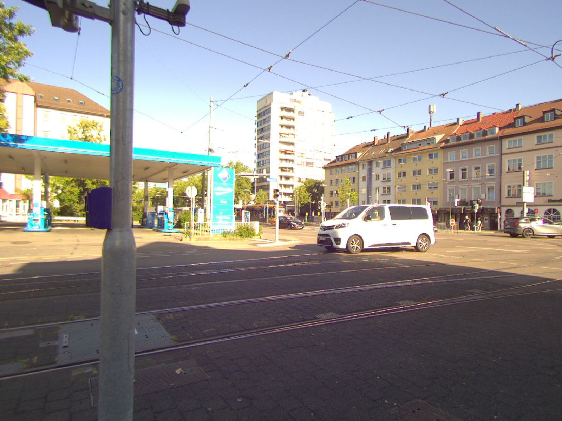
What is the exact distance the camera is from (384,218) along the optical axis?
44.8 ft

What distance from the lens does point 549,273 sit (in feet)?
28.7

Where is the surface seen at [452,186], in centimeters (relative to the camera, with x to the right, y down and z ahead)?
(3043, -412, 6260)

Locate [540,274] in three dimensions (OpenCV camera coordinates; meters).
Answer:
(6.23, 1.49, 8.52)

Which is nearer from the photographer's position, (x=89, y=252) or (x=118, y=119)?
(x=118, y=119)

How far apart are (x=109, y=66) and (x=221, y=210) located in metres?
18.4

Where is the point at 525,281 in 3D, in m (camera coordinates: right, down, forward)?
(5.28, 1.49, 7.65)

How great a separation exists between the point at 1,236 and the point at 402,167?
6825cm

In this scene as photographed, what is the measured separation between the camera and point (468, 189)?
60.2 metres

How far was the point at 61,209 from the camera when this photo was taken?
46863mm

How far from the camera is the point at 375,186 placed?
78.0 meters

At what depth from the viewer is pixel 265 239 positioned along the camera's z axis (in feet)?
62.4

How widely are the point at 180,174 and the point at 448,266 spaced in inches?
1036

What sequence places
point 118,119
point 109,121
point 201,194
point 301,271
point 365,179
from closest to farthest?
point 118,119
point 109,121
point 301,271
point 201,194
point 365,179

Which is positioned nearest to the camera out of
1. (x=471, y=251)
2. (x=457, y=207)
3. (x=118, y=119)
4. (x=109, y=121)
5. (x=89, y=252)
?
(x=118, y=119)

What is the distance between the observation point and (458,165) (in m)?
61.8

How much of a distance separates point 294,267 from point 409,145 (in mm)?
68541

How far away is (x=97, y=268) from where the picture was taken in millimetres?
8026

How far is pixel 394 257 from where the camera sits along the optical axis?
1126 cm

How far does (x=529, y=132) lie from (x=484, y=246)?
4797 cm

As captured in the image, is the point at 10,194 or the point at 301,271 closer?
the point at 301,271

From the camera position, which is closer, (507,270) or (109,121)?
(109,121)

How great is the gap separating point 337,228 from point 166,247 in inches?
281
